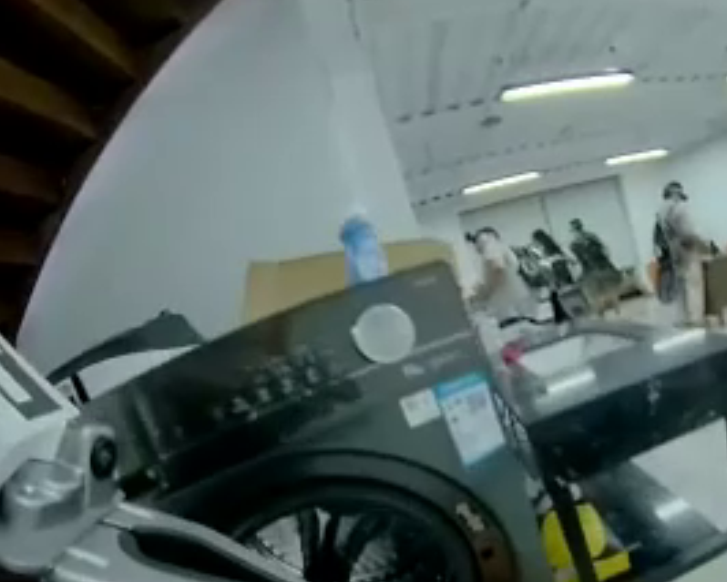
Which sits closer to the camera, pixel (446, 550) or pixel (657, 162), in this frame? pixel (446, 550)
Measure how far pixel (441, 392) and pixel (657, 162) are from each other. (in mm) Digits only. 6375
So which is further, pixel (435, 301) or pixel (364, 255)? pixel (364, 255)
What is the depth value of pixel (441, 392) in mm? Digits only. 466
For the log: distance between pixel (569, 198) and pixel (435, 301) in mm? Digits only. 5531
How far would I have to move to get from pixel (364, 255) to pixel (446, 550) in a straight line in mm? Digits only. 403
